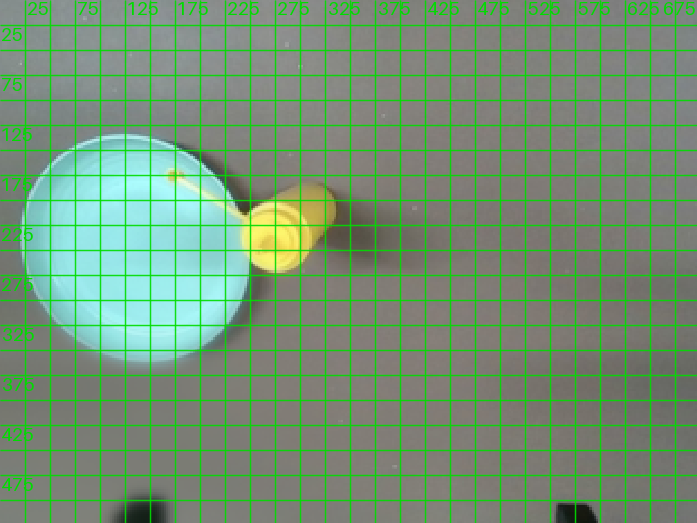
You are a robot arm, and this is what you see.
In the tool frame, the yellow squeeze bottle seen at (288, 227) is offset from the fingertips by 6 cm left, 6 cm up and 27 cm forward.
